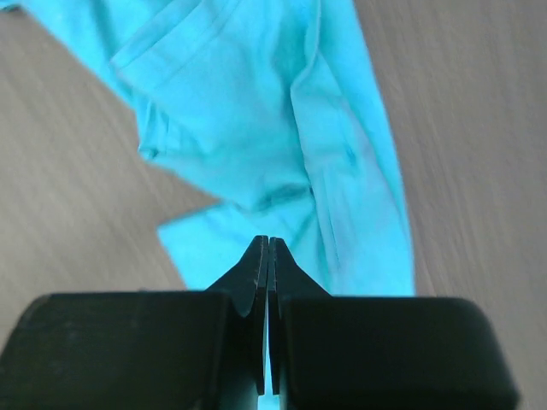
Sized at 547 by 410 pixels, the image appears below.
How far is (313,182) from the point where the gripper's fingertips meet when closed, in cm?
9.6

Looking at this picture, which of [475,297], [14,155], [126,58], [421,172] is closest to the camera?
[126,58]

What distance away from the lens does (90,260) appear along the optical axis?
246mm

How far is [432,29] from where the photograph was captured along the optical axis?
0.256 metres

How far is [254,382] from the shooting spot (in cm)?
7.4

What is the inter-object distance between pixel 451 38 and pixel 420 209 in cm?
14.0

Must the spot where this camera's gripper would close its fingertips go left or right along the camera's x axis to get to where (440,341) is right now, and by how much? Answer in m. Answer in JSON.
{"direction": "right", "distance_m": 0.019}

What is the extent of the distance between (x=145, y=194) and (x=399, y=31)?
0.226 m

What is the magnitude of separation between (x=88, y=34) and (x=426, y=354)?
24.1 cm

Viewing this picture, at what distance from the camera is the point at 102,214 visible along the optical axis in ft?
0.787

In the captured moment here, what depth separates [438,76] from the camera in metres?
0.267

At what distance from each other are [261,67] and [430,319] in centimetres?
21.7

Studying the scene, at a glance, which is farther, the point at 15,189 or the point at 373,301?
the point at 15,189

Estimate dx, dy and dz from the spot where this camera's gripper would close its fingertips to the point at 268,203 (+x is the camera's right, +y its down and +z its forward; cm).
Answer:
(-0.2, -1.9, 9.3)

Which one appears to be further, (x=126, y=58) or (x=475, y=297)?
(x=475, y=297)

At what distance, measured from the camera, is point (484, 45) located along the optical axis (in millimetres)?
268

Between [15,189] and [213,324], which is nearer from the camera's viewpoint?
[213,324]

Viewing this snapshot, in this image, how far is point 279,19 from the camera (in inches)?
8.58

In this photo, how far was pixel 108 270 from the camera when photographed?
0.250 meters

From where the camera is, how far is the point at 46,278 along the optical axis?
0.242 meters

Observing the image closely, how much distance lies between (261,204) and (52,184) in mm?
145

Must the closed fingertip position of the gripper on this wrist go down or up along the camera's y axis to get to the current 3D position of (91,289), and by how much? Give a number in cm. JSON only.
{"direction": "down", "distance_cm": 4.7}

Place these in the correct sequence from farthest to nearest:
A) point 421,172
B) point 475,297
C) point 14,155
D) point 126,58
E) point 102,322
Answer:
point 475,297, point 421,172, point 14,155, point 126,58, point 102,322

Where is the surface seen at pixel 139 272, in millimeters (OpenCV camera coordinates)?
(-104, 52, 256)

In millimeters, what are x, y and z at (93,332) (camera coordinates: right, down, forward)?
(-18, 13, 33)

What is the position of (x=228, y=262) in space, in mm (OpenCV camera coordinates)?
(-37, 46, 265)

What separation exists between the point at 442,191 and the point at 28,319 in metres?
0.314
